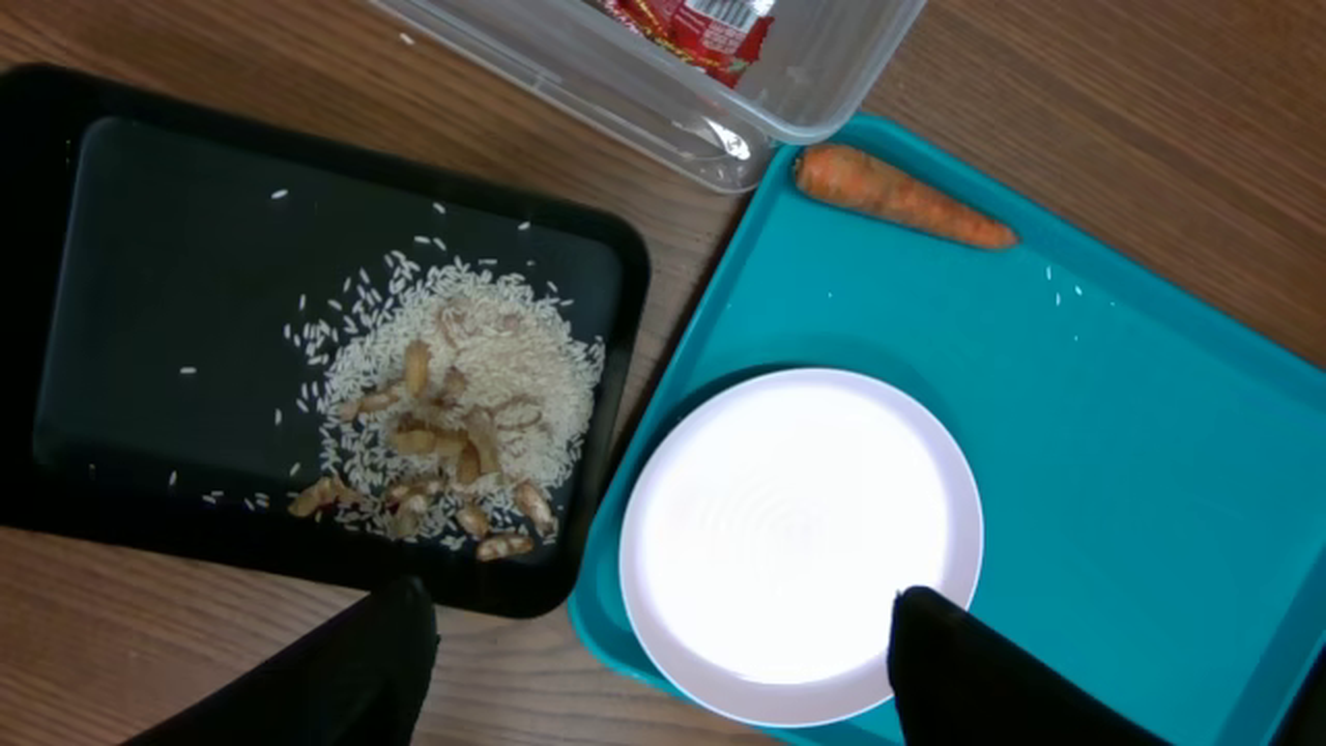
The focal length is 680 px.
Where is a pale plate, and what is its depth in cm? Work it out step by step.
Position in the image: (802, 510)
Edges: (677, 687), (916, 403)
Apparent span = √((916 − 677)² + (687 − 403)²) = 371 px
True span ≈ 18.6 cm
Depth = focal length × true span ÷ apparent span = 680 × 18.6 ÷ 371 = 34.1 cm
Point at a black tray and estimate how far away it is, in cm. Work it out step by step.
Position in the image: (150, 226)
Edges: (253, 567), (331, 143)
Apparent span = √((331 − 253)² + (567 − 143)²) = 431 px
True span ≈ 19.8 cm
Depth = focal length × true span ÷ apparent span = 680 × 19.8 ÷ 431 = 31.2 cm
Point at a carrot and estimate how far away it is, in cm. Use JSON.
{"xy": [850, 179], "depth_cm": 30.9}
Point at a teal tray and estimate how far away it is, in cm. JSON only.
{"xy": [1134, 417], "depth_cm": 36.9}
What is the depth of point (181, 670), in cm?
32.9
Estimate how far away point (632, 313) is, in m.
0.319
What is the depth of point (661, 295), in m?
0.334
